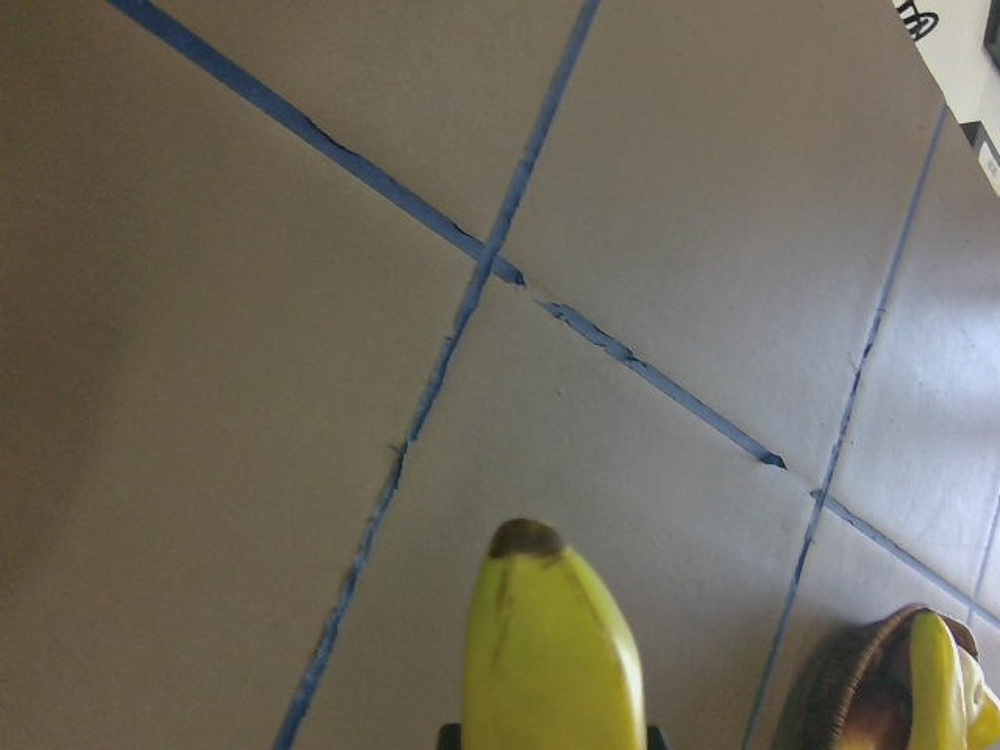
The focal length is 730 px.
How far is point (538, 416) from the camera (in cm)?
41.3
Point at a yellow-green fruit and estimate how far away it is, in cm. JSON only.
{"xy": [553, 675], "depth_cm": 11.8}
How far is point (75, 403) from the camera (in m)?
0.274
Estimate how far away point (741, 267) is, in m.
0.516
